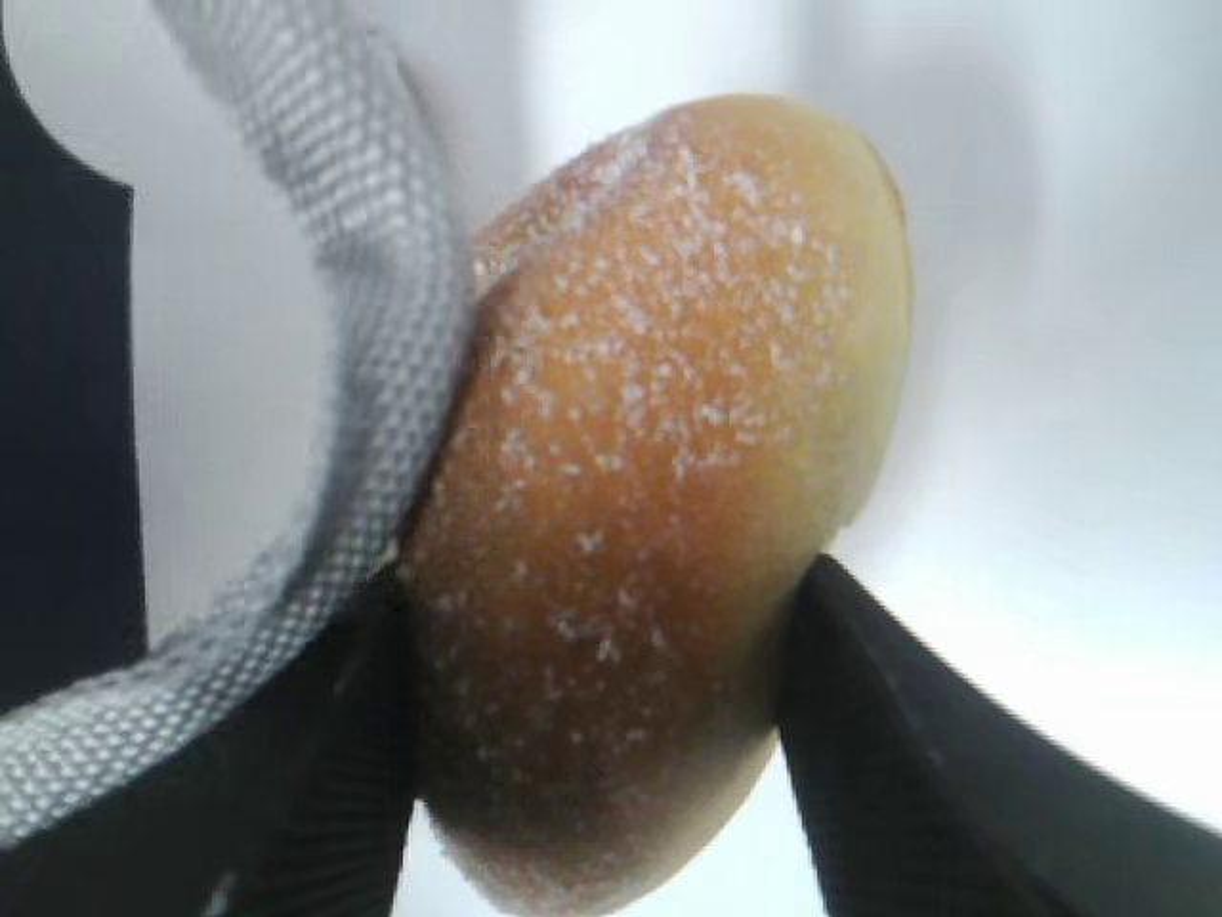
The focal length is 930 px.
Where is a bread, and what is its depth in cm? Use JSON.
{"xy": [676, 411], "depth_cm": 9.4}
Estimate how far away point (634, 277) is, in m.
0.10
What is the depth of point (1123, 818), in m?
0.07
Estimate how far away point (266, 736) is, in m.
0.08
